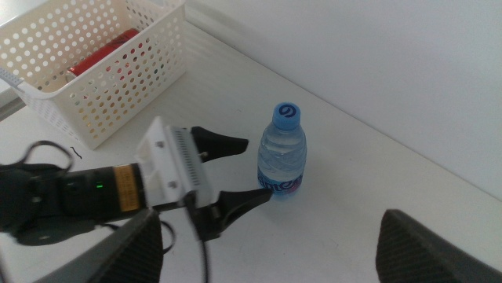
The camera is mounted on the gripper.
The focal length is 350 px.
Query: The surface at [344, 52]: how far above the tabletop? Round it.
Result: 5 inches
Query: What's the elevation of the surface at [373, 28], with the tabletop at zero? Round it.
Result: 7 inches
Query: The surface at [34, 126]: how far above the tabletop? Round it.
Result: 0 inches
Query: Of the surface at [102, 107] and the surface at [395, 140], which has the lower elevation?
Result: the surface at [395, 140]
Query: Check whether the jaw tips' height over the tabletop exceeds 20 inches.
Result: no
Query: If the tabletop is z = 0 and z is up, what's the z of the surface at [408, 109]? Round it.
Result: 3 inches
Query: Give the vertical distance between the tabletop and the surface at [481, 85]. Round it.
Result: 7 inches
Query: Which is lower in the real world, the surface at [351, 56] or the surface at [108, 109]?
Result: the surface at [108, 109]
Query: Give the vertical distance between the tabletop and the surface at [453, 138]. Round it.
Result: 3 inches
